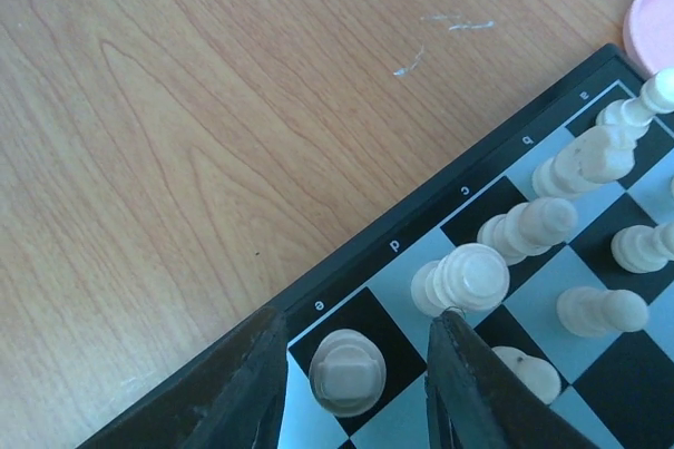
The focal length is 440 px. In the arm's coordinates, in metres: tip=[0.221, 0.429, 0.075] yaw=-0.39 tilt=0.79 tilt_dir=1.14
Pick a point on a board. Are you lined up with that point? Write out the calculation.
Board: at (637, 388)
Spot straight below the gripper: (356, 335)
Error right in the image: about 0.089 m
Error up in the image: about -0.016 m
Image right, in the arm's axes = (cos(yaw), sin(yaw)) = (cos(-0.39), sin(-0.39)) = (0.925, -0.380)
Image up, in the arm's axes = (-sin(yaw), cos(yaw)) = (0.380, 0.925)
Move = error right * image right + error up * image up = 0.089 * (0.925, -0.380) + (-0.016) * (0.380, 0.925) = (0.076, -0.049) m
Target = tip + move = (0.221, 0.429) + (0.076, -0.049) = (0.297, 0.380) m
Length of the move = sqrt(0.076^2 + (-0.049)^2) = 0.090 m
Lined up (within 0.02 m)? 0.090 >= 0.02, so no
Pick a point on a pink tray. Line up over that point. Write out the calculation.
Pink tray: at (670, 17)
Spot straight below the gripper: (356, 335)
Error right in the image: about 0.142 m
Error up in the image: about 0.137 m
Image right, in the arm's axes = (cos(yaw), sin(yaw)) = (cos(-0.39), sin(-0.39)) = (0.925, -0.380)
Image up, in the arm's axes = (-sin(yaw), cos(yaw)) = (0.380, 0.925)
Move = error right * image right + error up * image up = 0.142 * (0.925, -0.380) + 0.137 * (0.380, 0.925) = (0.183, 0.073) m
Target = tip + move = (0.221, 0.429) + (0.183, 0.073) = (0.404, 0.502) m
Length of the move = sqrt(0.183^2 + 0.073^2) = 0.197 m
Lined up before moving (within 0.02 m)? 0.197 >= 0.02, so no
